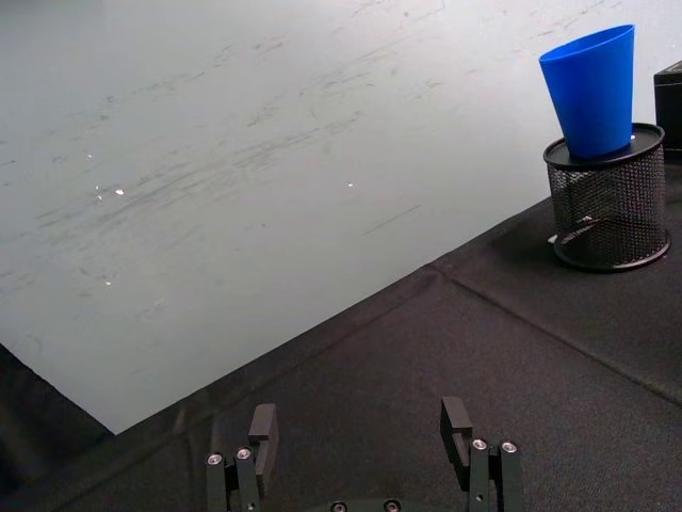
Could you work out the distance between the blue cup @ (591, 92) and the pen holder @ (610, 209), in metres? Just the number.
0.091
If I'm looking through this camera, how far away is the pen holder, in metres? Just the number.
0.328
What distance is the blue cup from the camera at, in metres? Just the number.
0.302
